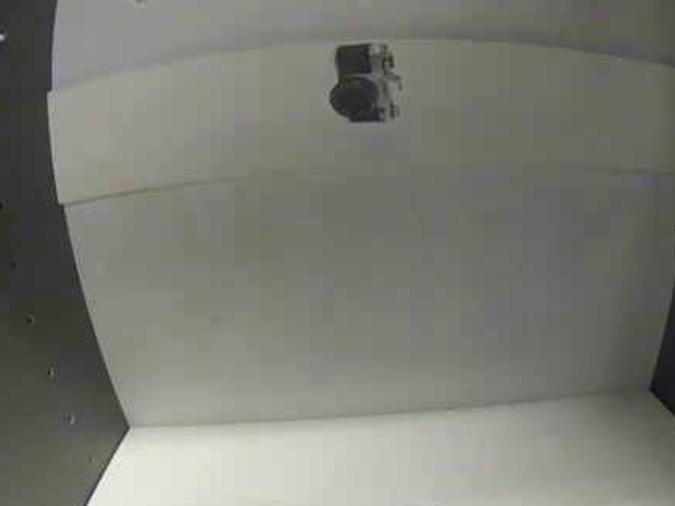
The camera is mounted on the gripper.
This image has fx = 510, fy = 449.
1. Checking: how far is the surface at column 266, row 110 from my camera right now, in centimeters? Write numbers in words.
Twenty-five centimetres.
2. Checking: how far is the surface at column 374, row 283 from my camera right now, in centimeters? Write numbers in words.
Twenty-seven centimetres.
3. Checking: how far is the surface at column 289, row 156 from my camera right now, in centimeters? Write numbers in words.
Twenty-five centimetres.
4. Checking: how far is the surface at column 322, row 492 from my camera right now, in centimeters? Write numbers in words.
Twenty-two centimetres.
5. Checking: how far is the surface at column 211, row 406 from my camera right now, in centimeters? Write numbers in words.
Twenty-nine centimetres.
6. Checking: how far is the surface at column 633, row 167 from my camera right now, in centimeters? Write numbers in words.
Twenty-five centimetres.
